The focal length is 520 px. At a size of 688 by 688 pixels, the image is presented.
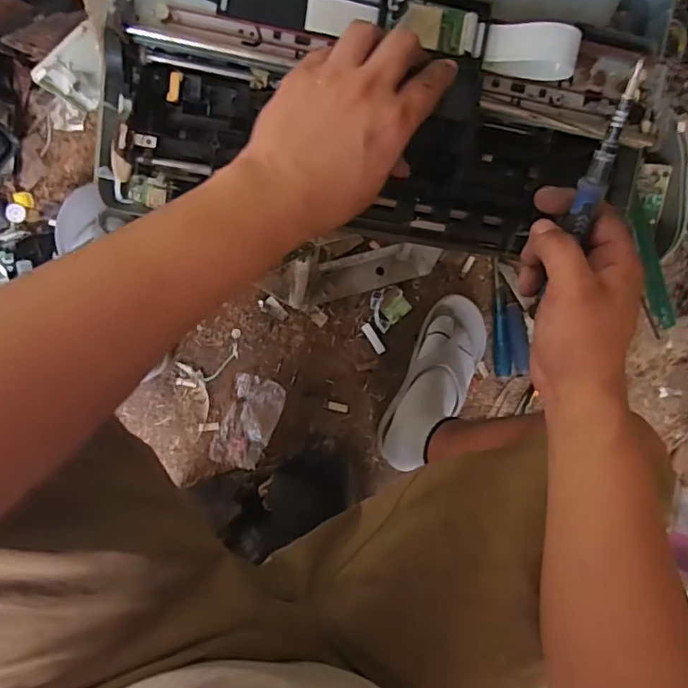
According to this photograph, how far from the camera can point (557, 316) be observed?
278 millimetres

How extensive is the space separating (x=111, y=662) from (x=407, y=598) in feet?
0.671

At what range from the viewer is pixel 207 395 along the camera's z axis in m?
0.809

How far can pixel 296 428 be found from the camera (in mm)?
815

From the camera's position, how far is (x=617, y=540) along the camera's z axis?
0.944 feet

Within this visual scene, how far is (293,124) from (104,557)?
29.9 cm

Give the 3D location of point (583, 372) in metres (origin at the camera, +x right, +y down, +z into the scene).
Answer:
(0.133, 0.016, 0.278)

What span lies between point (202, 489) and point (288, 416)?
171 mm

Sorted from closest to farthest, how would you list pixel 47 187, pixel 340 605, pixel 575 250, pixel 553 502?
pixel 575 250
pixel 553 502
pixel 340 605
pixel 47 187

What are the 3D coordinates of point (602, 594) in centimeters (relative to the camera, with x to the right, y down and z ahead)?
(15.0, 14.5, 29.0)

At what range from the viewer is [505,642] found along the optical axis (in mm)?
337

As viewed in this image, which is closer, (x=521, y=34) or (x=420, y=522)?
(x=521, y=34)

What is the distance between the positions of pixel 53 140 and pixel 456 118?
0.652 metres

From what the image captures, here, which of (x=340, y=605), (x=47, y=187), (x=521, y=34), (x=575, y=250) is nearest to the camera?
(x=575, y=250)

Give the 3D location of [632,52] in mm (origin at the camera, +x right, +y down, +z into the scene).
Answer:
(220, -222, 377)

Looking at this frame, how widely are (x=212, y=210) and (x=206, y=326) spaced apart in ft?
1.814

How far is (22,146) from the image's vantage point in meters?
0.749

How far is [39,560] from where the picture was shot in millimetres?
332

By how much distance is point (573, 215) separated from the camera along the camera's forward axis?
0.299 metres

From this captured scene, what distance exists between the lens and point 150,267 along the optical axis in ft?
0.831

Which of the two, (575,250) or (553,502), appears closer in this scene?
(575,250)

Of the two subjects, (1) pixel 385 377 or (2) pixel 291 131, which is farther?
(1) pixel 385 377

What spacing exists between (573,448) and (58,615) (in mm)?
334
